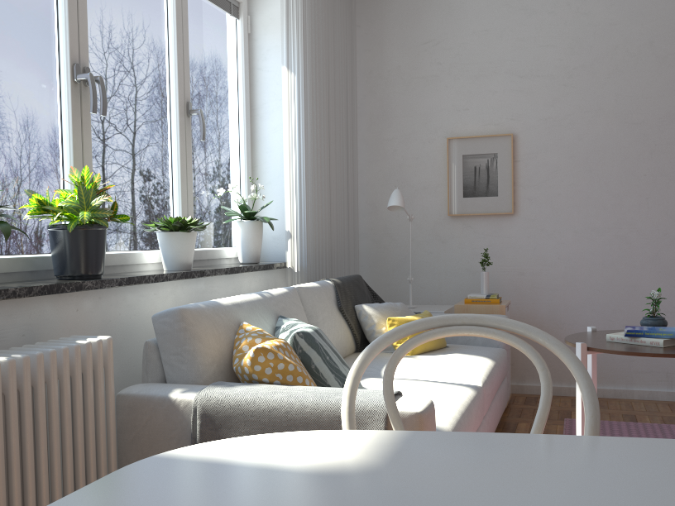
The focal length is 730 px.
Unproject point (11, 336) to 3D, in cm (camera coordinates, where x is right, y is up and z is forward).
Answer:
(-92, -24, 206)

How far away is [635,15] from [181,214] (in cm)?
314

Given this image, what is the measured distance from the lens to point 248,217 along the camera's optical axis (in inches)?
150

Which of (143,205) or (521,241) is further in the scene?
(521,241)

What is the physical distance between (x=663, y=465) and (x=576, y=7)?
4.41 m

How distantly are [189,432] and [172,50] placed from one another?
1.94 metres

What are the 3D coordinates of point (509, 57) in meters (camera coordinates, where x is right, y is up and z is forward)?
(1.13, 1.28, 4.87)

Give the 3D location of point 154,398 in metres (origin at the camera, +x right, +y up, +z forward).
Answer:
(-0.55, -0.44, 2.19)

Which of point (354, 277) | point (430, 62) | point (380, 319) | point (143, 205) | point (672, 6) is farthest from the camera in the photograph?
point (430, 62)

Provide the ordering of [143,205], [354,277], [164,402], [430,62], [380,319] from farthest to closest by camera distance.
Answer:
[430,62] → [354,277] → [380,319] → [143,205] → [164,402]

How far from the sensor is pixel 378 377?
3.16m

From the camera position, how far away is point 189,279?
9.68ft

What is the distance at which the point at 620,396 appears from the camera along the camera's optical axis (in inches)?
185

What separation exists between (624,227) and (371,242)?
1.66 metres

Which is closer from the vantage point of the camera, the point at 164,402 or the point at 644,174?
the point at 164,402

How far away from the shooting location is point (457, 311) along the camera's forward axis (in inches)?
175

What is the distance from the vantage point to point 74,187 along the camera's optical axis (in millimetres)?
2665

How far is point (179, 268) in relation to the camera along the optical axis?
10.00 feet

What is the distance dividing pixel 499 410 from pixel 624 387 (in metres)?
1.52

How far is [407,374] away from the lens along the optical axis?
10.6 feet

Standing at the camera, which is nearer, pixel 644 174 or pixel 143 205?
pixel 143 205

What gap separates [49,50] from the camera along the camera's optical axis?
2608 mm

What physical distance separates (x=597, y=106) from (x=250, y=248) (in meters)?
2.47
